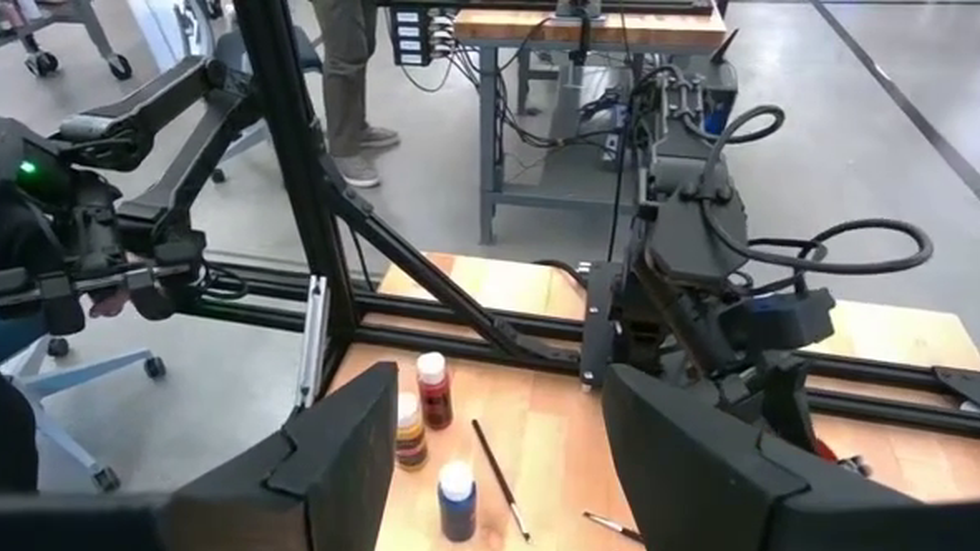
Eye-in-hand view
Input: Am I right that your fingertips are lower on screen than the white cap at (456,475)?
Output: no
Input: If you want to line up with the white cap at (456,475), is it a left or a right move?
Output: left
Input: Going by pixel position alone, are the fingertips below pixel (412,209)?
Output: yes
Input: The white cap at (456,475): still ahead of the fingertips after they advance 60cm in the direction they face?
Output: no
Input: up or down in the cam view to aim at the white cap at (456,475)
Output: down
